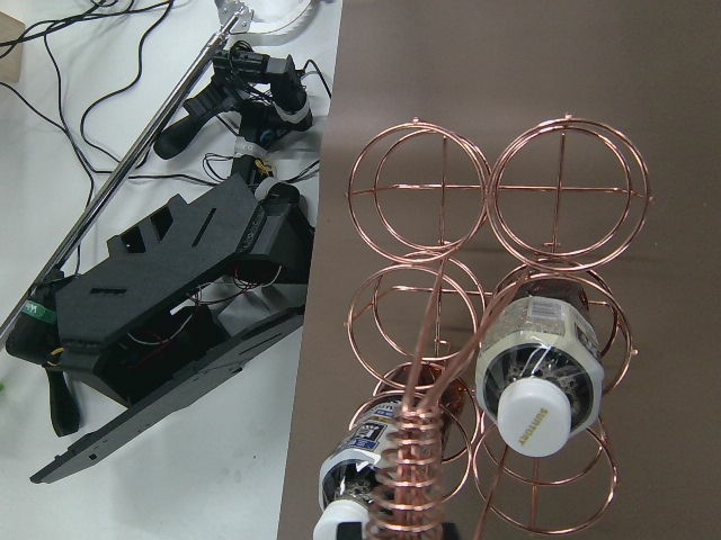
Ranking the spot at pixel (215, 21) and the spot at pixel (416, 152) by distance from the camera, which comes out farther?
spot at pixel (215, 21)
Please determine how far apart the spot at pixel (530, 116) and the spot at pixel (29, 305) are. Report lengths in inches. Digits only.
24.2
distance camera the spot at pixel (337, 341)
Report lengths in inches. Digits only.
20.7
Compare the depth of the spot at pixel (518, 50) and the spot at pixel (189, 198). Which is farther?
spot at pixel (189, 198)
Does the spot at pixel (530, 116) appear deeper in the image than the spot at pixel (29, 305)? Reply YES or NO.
NO.
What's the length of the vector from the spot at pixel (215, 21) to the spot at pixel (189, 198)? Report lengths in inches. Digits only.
9.3
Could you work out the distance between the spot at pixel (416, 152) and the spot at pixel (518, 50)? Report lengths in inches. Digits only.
5.1
